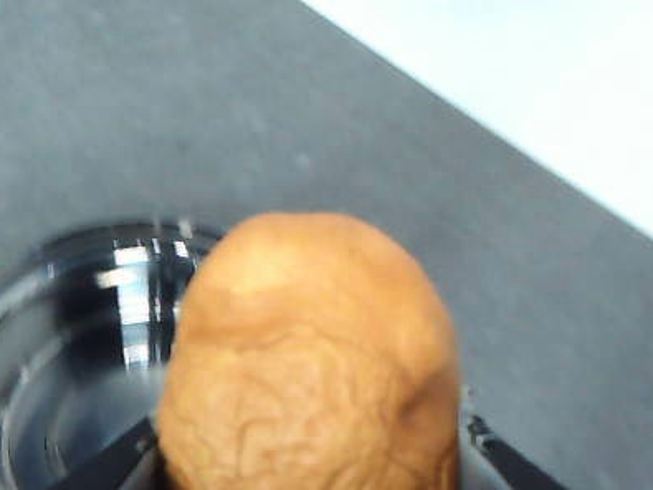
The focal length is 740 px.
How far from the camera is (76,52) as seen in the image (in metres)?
0.806

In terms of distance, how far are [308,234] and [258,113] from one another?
69.2 cm

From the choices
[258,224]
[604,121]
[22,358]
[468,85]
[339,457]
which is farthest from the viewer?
[468,85]

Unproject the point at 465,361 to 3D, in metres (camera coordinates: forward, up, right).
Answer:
(0.648, -0.102, 0.121)

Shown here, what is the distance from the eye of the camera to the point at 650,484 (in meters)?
0.605

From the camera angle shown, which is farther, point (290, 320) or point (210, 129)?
point (210, 129)

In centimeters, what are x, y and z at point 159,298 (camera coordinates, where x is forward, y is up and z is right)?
(53.5, -3.9, -12.1)

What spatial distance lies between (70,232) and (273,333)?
40.7 cm

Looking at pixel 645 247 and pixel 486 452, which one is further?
pixel 645 247

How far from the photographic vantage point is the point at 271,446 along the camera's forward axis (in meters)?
0.101

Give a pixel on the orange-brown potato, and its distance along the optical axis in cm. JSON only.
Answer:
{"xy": [311, 409], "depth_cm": 10.2}

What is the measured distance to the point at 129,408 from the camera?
21.63 inches

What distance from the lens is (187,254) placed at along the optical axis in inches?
19.63

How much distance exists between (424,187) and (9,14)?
0.488 meters

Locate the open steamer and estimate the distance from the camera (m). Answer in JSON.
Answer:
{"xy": [50, 374], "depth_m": 0.509}

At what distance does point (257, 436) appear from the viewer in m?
0.102

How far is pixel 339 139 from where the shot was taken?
2.607 feet

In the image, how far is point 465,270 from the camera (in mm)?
712

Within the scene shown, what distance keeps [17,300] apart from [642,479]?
0.497 meters
